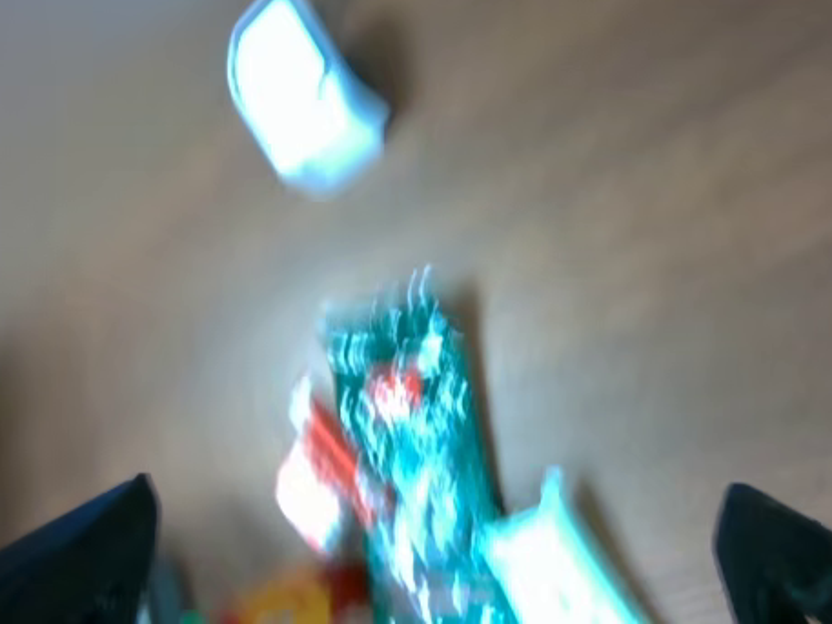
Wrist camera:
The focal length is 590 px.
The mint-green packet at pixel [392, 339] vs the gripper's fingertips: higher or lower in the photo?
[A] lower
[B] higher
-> B
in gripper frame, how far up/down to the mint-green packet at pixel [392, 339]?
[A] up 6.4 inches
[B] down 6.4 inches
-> B
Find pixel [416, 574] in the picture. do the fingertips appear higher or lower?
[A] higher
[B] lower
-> A
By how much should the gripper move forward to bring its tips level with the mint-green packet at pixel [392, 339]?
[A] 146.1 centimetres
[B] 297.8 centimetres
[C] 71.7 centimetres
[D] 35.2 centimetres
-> D
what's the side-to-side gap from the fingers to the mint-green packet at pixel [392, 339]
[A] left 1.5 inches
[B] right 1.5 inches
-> A
